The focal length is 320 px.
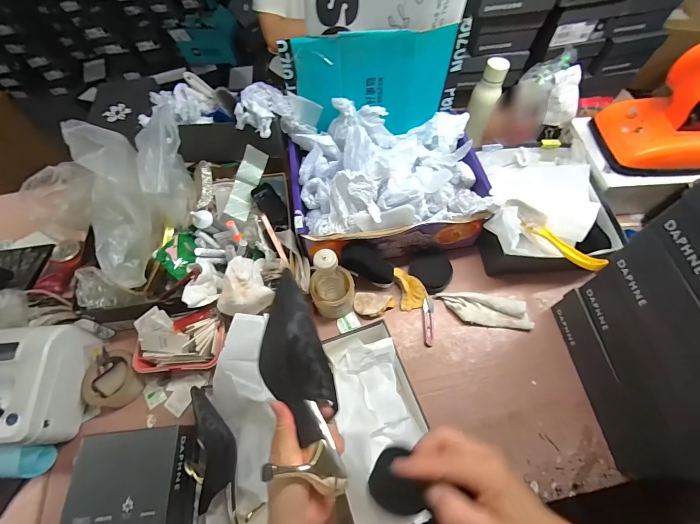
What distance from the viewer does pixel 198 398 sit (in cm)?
55.5

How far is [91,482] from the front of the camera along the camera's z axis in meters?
0.477

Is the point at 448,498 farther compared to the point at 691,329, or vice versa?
the point at 691,329

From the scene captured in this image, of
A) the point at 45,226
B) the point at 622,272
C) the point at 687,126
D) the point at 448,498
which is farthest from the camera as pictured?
the point at 45,226

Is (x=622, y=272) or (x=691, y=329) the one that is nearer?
(x=691, y=329)

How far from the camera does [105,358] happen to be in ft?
2.027

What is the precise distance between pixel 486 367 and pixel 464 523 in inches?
16.75

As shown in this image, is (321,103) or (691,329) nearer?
(691,329)

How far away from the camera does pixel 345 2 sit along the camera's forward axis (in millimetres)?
538

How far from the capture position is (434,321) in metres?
0.667

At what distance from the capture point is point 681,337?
0.402 m

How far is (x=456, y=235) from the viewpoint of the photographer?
0.675m

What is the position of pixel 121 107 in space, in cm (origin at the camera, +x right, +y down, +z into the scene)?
(-63.5, -43.1, 89.4)

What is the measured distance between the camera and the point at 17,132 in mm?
1507

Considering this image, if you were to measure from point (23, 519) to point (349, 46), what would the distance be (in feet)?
3.237

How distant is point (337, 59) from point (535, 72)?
1.366 ft

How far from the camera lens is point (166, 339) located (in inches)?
23.34

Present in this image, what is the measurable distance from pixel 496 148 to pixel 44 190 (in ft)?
3.298

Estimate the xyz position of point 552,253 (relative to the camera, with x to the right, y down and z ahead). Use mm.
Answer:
(403, -16, 639)

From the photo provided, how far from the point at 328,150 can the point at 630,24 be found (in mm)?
789

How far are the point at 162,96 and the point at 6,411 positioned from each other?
65.6cm

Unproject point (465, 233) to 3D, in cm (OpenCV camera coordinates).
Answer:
(24.4, -6.1, 68.0)

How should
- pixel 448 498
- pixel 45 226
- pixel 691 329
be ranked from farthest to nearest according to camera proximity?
pixel 45 226 → pixel 691 329 → pixel 448 498
